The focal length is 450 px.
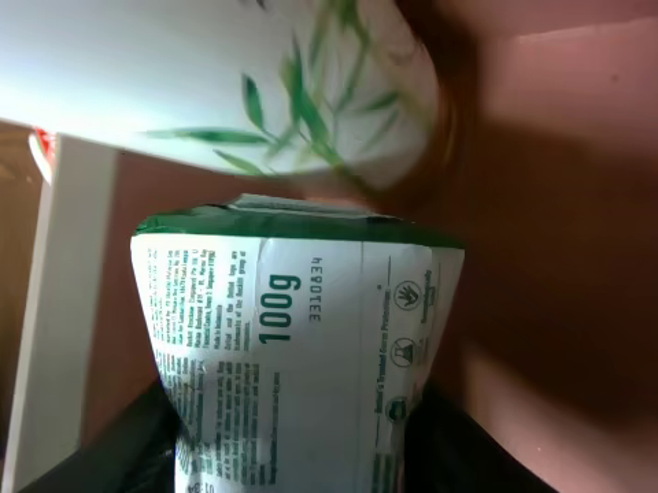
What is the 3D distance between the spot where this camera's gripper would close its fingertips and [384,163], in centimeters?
5.8

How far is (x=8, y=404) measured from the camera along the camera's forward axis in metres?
0.260

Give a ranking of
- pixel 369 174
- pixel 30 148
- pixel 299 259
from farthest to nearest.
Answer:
pixel 30 148, pixel 369 174, pixel 299 259

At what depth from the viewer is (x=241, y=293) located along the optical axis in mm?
67

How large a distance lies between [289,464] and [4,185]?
316 mm

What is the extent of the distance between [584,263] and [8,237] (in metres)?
0.320

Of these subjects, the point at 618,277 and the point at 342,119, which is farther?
the point at 618,277

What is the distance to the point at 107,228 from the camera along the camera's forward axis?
9.1cm

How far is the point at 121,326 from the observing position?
0.094 m

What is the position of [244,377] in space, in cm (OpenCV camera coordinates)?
(-1.3, 2.0, 6.8)

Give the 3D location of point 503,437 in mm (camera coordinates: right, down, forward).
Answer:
(47, 51, 123)

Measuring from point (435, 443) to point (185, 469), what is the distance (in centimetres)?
4.1

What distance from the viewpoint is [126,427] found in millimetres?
66

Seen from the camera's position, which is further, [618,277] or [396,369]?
[618,277]

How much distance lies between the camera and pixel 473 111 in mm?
134

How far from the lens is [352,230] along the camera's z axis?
0.070 metres

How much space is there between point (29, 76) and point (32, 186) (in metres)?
0.269

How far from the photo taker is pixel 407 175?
11.8 centimetres

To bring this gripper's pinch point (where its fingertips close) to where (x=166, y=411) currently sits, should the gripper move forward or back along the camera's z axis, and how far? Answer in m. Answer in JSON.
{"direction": "back", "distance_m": 0.022}

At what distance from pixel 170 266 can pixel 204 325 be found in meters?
0.011

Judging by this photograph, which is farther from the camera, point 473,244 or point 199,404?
point 473,244

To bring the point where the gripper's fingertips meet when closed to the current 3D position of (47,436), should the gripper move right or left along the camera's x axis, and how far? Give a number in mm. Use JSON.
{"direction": "left", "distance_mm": 48}

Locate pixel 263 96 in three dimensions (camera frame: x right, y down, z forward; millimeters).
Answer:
(-10, -23, 67)

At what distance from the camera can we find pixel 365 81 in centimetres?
8.1

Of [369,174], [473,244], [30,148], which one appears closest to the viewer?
[369,174]

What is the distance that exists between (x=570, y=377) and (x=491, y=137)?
0.223 ft

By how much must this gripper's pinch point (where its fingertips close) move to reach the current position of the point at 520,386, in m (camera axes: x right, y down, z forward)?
(0.058, 0.003, 0.028)
